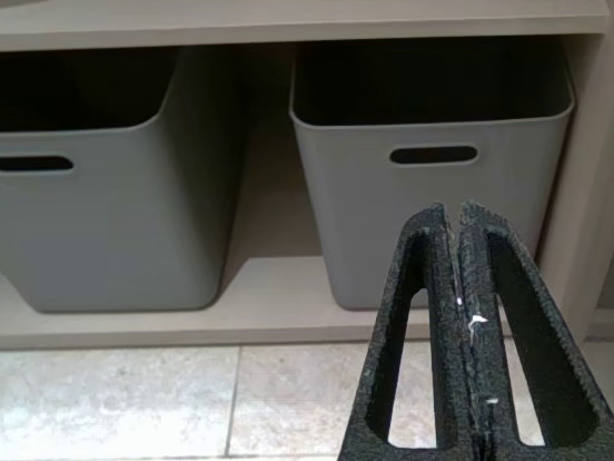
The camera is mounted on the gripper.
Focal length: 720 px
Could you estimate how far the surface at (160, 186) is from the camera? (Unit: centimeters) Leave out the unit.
72.4

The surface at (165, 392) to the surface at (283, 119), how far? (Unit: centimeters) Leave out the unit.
44.1

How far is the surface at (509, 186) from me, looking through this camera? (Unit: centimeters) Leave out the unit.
67.4

